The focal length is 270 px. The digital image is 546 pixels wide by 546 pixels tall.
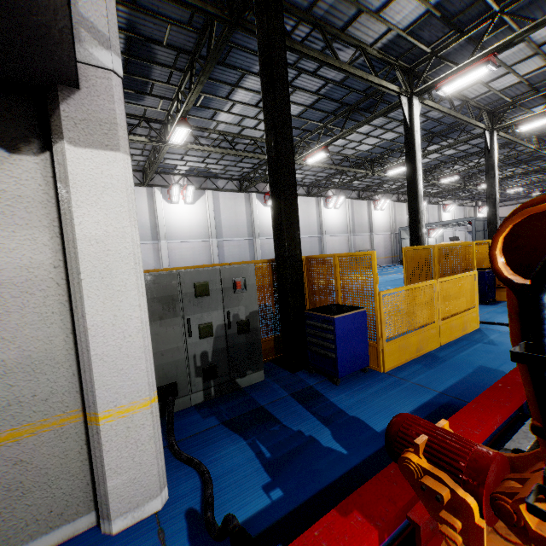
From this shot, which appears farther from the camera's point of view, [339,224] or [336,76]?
[339,224]

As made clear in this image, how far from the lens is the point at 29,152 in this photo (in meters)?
2.23

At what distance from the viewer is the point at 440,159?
2283cm

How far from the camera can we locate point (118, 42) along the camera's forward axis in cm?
244

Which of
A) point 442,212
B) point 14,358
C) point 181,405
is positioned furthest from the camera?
point 442,212

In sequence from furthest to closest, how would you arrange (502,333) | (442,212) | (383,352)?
(442,212)
(502,333)
(383,352)

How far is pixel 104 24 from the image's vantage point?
2320 mm

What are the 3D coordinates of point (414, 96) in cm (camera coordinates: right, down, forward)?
(544, -679, 1052)

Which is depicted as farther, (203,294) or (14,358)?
(203,294)

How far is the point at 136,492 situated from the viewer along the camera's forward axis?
2.48 metres

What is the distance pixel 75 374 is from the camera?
2.41m

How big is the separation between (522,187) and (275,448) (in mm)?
41285

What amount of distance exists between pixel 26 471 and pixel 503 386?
4.73 metres

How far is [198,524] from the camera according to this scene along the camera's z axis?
7.91 ft

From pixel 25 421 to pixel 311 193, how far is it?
27783 millimetres

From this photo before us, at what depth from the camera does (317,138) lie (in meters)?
16.5

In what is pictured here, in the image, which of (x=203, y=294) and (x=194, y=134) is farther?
(x=194, y=134)

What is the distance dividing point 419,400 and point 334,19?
10.3 meters

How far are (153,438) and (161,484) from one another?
1.57 ft

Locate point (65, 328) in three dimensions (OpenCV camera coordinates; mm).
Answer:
(-1801, 485, 2367)

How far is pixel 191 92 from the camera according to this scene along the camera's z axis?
30.9 feet

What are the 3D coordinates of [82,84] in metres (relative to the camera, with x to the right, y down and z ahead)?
(-1.57, -1.56, 2.25)

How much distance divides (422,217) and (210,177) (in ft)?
54.3
